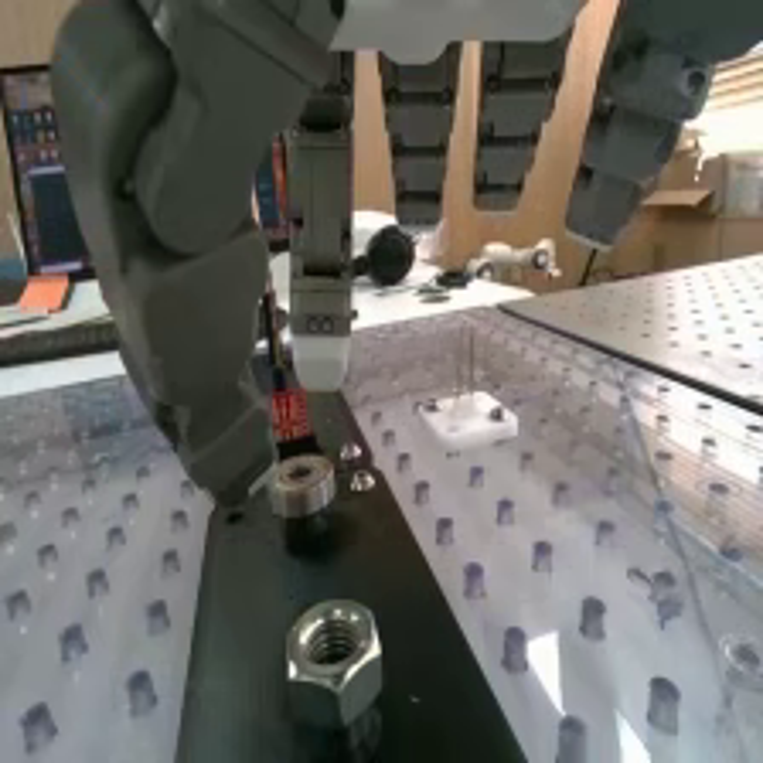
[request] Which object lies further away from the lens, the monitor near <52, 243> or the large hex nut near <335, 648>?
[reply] The monitor
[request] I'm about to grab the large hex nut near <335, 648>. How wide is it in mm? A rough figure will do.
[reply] Approximately 18 mm
